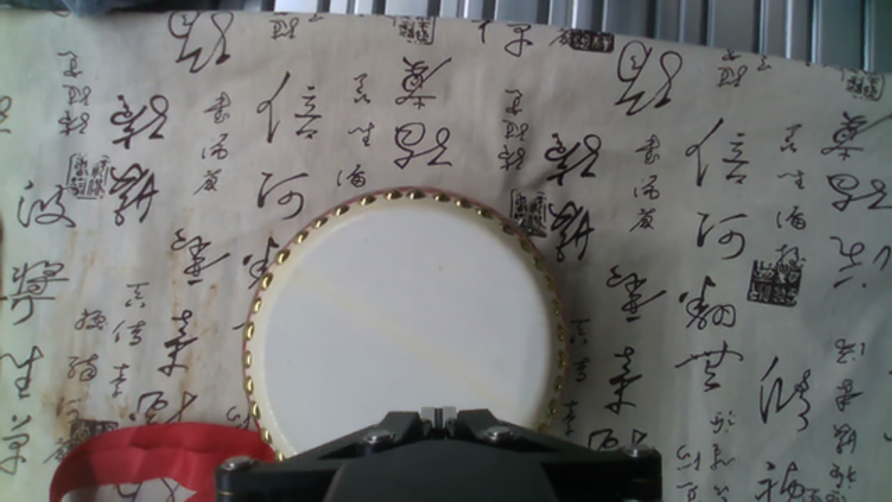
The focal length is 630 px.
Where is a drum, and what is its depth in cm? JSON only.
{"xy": [407, 321], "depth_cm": 30.3}
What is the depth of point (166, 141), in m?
0.425
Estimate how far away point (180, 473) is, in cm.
38.5
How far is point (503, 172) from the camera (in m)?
0.418
